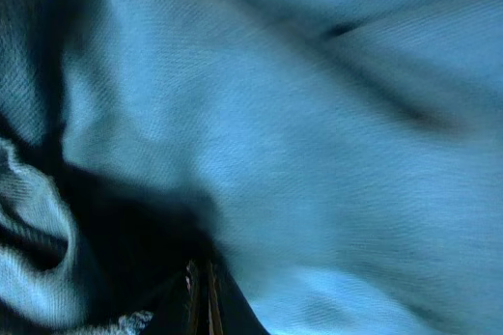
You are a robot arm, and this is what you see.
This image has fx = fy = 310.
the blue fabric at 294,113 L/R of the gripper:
right
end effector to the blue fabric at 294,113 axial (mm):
27
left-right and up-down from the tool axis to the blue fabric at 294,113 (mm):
right: 28, up: 43
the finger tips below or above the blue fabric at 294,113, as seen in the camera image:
below
